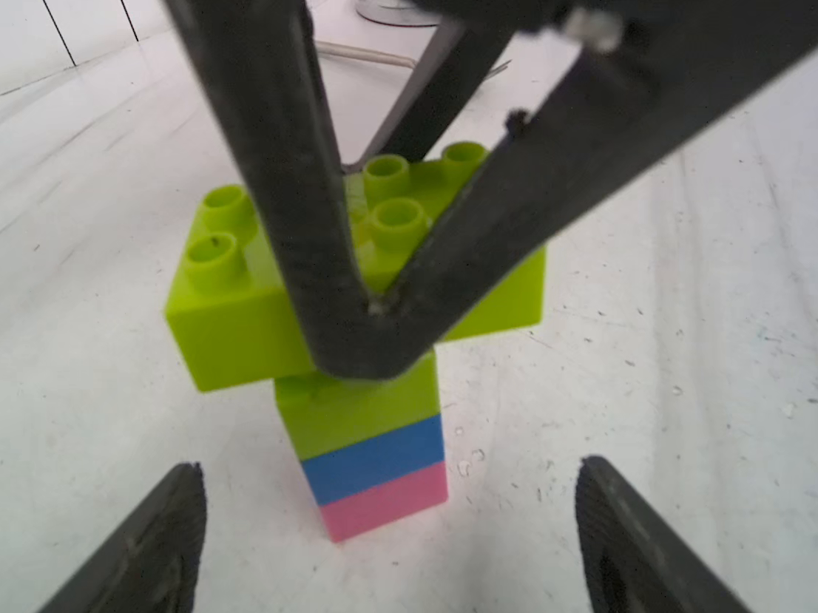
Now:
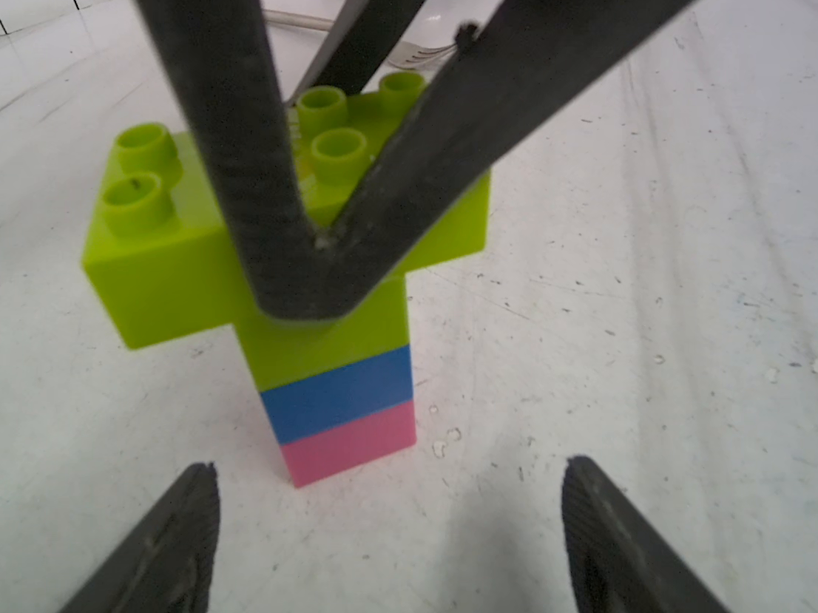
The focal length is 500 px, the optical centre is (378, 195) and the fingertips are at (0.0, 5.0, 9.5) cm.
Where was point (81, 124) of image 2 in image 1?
[143, 151]
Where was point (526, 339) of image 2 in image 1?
[549, 367]
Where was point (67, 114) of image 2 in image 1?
[131, 142]
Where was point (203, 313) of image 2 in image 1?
[265, 363]
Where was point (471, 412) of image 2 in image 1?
[494, 435]
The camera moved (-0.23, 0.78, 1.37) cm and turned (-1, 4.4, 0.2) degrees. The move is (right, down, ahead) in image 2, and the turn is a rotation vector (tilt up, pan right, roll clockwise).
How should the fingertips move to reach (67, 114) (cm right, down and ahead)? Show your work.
Match in image 1: (131, 142)
Lens distortion: small, but non-square pixels can throw off triangulation
Estimated depth ≈ 26.4 cm
Right of the camera ≈ -16.5 cm
Down from the camera ≈ -4.0 cm
From the fingertips = (right, down, depth) - fingertips = (-16.5, -4.0, 26.4) - (0.0, 5.0, 9.5) = (-16.5, -9.0, 16.9) cm
If I closed now, would that point be between the fingertips? no
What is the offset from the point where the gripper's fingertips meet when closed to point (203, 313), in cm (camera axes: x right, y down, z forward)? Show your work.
Match in image 1: (265, 363)
Lens distortion: small, but non-square pixels can throw off triangulation
Estimated depth ≈ 7.6 cm
Right of the camera = (x - centre x) * depth / focal length = (203 - 378) * 7.6 / 500 = -2.7 cm
Down from the camera = (y - centre y) * depth / focal length = (313 - 195) * 7.6 / 500 = 1.8 cm
From the fingertips = (right, down, depth) - fingertips = (-2.7, 1.8, 7.6) - (0.0, 5.0, 9.5) = (-2.7, -3.2, -1.9) cm
If I closed now, would that point be between the fingertips? no
